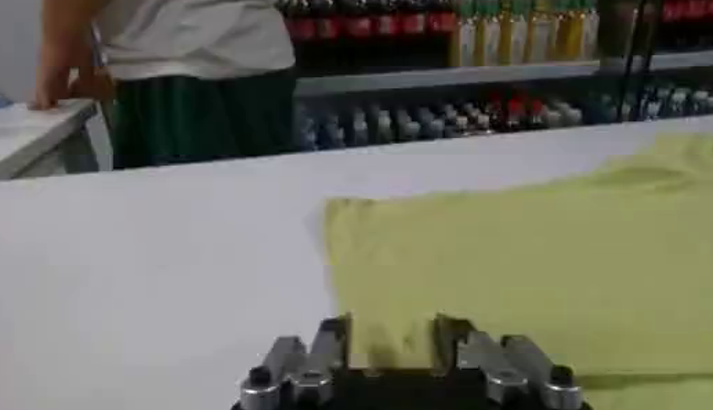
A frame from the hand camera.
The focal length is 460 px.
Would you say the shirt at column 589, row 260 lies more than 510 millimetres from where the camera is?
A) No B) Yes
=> A)
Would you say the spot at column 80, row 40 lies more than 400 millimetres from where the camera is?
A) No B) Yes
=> B)
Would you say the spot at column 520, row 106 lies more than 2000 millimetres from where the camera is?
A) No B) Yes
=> A)
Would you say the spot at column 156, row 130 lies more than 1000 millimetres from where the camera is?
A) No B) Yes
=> A)
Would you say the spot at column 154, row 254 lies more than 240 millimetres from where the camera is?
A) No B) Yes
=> B)
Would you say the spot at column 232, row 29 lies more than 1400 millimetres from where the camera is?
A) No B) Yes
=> A)
